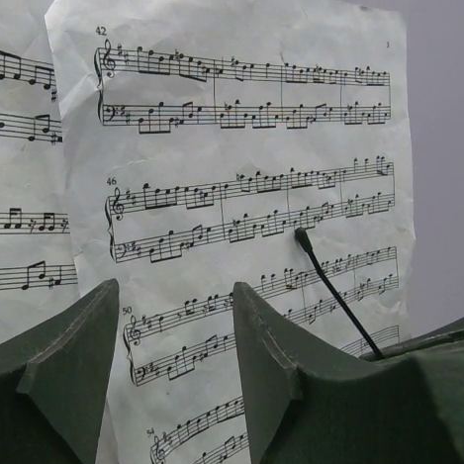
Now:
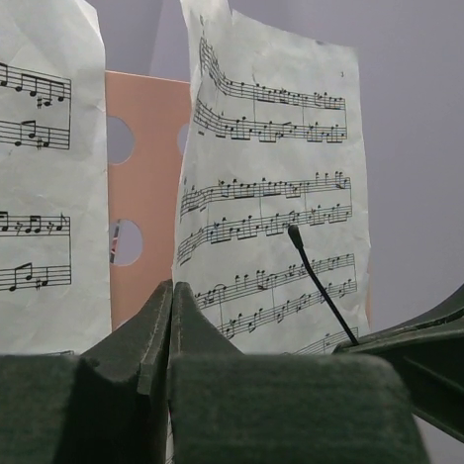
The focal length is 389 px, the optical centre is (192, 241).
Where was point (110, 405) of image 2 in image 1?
on the gripper
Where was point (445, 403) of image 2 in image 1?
moved
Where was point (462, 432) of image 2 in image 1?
moved
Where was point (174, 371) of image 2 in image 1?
on the gripper
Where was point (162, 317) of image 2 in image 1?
on the gripper
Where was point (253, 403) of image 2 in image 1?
on the gripper
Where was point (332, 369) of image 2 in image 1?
on the gripper
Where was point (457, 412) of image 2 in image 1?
moved
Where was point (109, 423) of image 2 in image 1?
on the gripper
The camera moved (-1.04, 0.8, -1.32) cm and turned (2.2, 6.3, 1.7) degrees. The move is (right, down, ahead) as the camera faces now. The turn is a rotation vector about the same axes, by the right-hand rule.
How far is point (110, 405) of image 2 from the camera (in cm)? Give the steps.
Same point in image 1: it moves with the camera, so can't triangulate
Depth by eye ≈ 4.6 cm
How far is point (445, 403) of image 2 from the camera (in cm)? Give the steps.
Same point in image 1: it moved, so can't triangulate
Depth by eye ≈ 21.2 cm
